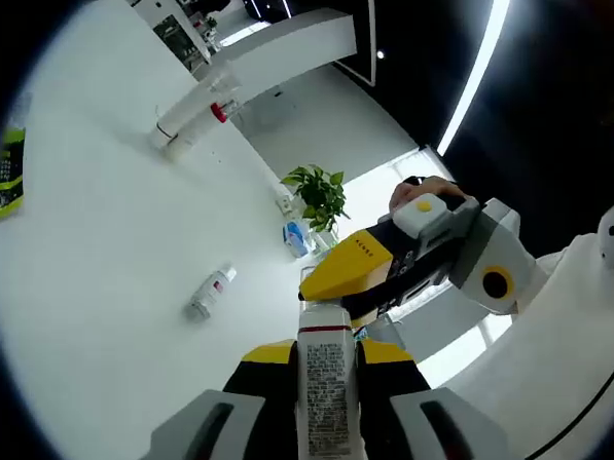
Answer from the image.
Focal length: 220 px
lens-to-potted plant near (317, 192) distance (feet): 3.6
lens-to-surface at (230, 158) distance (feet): 2.3
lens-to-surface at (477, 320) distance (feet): 6.2
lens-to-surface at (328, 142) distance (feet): 9.1
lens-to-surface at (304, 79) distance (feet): 10.1
